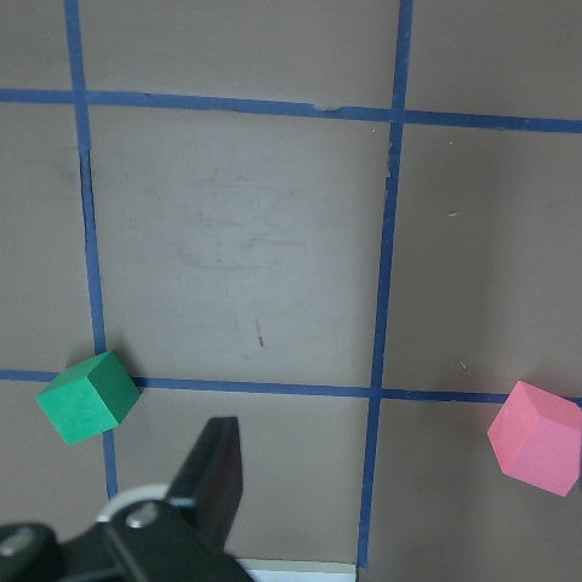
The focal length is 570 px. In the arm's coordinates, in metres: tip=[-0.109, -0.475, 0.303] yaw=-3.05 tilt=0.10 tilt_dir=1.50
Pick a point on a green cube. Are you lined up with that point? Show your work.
Green cube: pixel (89, 395)
Going straight down, the gripper lands at: (397, 220)
Offset right in the picture ≈ -0.244 m
Offset up in the picture ≈ -0.127 m
Picture right, in the arm's axes = (cos(yaw), sin(yaw)) = (cos(-3.05), sin(-3.05)) = (-0.996, -0.091)
Picture up, in the arm's axes = (-sin(yaw), cos(yaw)) = (0.091, -0.996)
Move = offset right × picture right + offset up × picture up = -0.244 × (-0.996, -0.091) + (-0.127) × (0.091, -0.996) = (0.231, 0.149) m
Goal = tip + move = (-0.109, -0.475) + (0.231, 0.149) = (0.122, -0.326) m
Distance to move = √(0.231² + 0.149²) = 0.275 m
Lined up (within 0.02 m)? 0.275 ≥ 0.02, so no
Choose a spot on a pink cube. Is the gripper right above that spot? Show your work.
Pink cube: pixel (537, 437)
Going straight down, the gripper lands at: (397, 220)
Offset right in the picture ≈ 0.111 m
Offset up in the picture ≈ -0.165 m
Picture right, in the arm's axes = (cos(yaw), sin(yaw)) = (cos(-3.05), sin(-3.05)) = (-0.996, -0.091)
Picture up, in the arm's axes = (-sin(yaw), cos(yaw)) = (0.091, -0.996)
Move = offset right × picture right + offset up × picture up = 0.111 × (-0.996, -0.091) + (-0.165) × (0.091, -0.996) = (-0.126, 0.154) m
Goal = tip + move = (-0.109, -0.475) + (-0.126, 0.154) = (-0.235, -0.321) m
Distance to move = √((-0.126)² + 0.154²) = 0.199 m
Lined up (within 0.02 m)? 0.199 ≥ 0.02, so no
